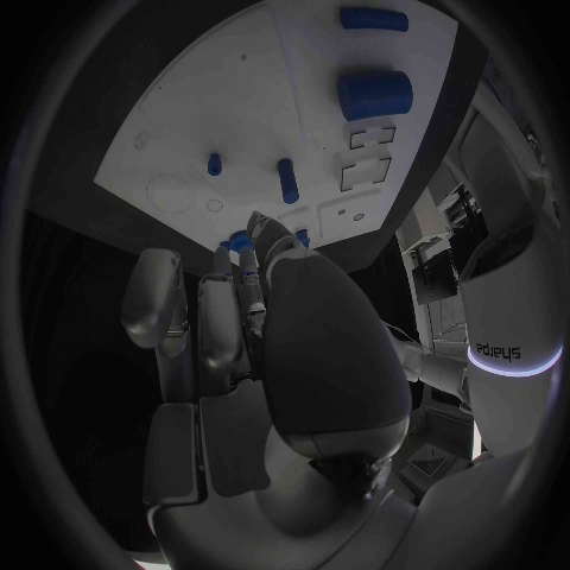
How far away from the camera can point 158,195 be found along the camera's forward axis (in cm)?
15.1

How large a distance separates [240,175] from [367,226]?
0.302 m

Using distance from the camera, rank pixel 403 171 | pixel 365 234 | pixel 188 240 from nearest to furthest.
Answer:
1. pixel 403 171
2. pixel 188 240
3. pixel 365 234

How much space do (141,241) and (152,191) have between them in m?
0.123

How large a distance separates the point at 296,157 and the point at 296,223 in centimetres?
13.1

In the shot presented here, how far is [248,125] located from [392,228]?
42.7 cm

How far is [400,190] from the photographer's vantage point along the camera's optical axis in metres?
0.226

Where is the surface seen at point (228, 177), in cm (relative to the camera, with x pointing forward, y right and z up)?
(15.2, -5.7, 9.2)

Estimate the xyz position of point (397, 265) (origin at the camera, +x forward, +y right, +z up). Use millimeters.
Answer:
(1238, 1064, 141)

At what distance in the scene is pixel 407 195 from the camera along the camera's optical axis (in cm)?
24.1

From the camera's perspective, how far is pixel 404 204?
0.272 m

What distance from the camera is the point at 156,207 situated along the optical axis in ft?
0.539

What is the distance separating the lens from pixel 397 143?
141 mm

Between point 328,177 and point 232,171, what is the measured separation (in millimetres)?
127

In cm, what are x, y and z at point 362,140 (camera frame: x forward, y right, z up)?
(13.2, 8.7, 12.4)

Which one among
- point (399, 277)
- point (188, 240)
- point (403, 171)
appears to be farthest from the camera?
point (399, 277)

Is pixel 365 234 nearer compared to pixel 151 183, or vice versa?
pixel 151 183

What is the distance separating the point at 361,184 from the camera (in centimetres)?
18.6

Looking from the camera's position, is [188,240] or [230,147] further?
[188,240]

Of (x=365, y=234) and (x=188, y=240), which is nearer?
(x=188, y=240)

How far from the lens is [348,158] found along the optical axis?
0.151 meters

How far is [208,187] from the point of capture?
169 millimetres

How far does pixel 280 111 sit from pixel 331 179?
0.394 ft
